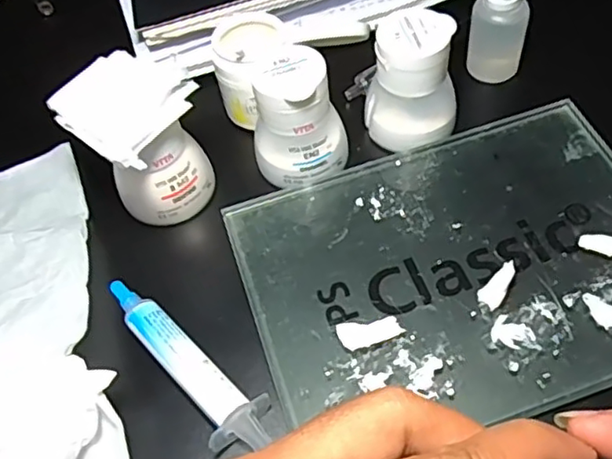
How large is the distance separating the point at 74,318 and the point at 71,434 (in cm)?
5.3

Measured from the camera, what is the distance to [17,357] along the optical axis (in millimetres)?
265

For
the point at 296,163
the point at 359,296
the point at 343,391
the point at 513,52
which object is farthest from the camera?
the point at 513,52

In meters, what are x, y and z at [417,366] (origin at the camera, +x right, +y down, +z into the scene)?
(0.048, 0.059, 0.261)

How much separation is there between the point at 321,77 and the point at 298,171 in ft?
0.17

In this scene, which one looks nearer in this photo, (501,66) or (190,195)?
(190,195)

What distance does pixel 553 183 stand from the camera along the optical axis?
314mm

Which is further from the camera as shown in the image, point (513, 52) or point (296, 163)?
point (513, 52)

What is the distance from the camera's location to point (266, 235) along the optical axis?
0.31m

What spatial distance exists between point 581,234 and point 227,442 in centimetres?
18.7

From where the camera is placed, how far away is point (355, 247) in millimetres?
305

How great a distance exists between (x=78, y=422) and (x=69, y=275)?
0.239ft

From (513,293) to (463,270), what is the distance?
1.02 inches

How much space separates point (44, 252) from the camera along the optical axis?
306 millimetres

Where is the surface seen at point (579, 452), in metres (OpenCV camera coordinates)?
(0.068, 0.056, 0.150)

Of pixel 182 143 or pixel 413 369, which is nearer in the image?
pixel 413 369

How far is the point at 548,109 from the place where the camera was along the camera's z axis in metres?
0.34

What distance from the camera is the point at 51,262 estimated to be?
299 mm

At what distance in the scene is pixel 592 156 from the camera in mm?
320

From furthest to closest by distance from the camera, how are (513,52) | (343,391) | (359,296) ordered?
1. (513,52)
2. (359,296)
3. (343,391)

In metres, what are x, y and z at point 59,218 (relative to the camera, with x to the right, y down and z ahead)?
(-0.130, -0.006, 0.332)

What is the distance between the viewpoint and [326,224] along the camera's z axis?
0.32m

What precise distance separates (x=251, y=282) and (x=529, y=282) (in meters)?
0.13
